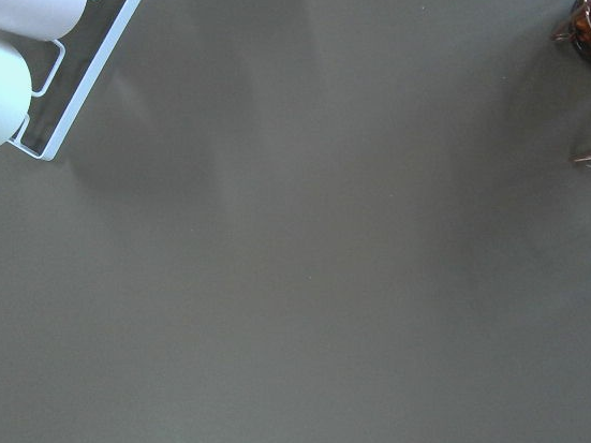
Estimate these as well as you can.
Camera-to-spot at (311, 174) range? About 380 mm.
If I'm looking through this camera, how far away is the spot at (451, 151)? About 368 mm.
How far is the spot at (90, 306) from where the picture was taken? About 398 mm.
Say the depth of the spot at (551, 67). About 362 mm.
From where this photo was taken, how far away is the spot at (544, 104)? About 362 mm.
